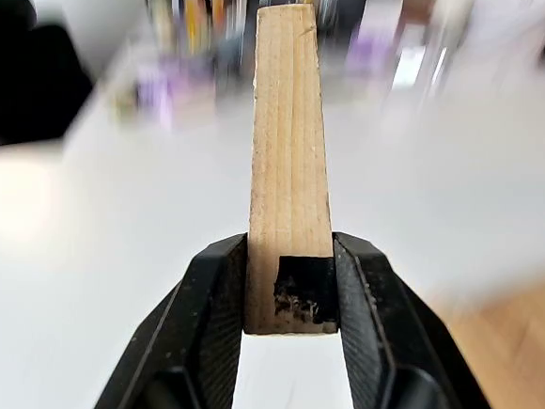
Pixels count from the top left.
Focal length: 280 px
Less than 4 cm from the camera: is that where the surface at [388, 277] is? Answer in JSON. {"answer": false}
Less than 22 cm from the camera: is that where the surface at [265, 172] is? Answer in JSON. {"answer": true}
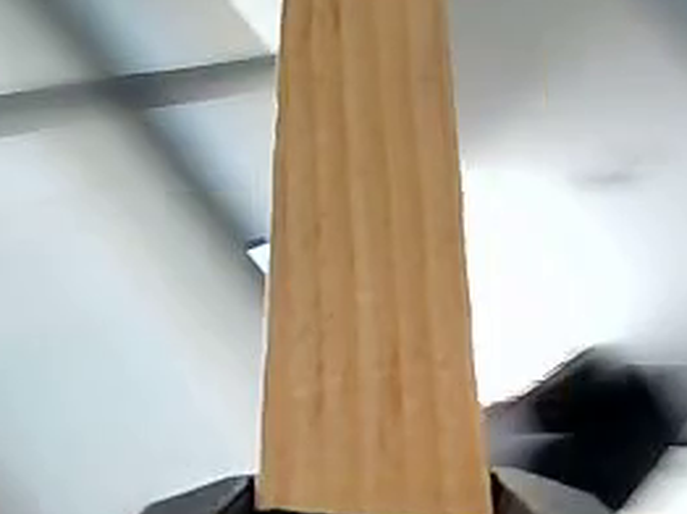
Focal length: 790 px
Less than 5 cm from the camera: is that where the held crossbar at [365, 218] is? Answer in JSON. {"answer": false}
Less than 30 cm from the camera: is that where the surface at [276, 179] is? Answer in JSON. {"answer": true}
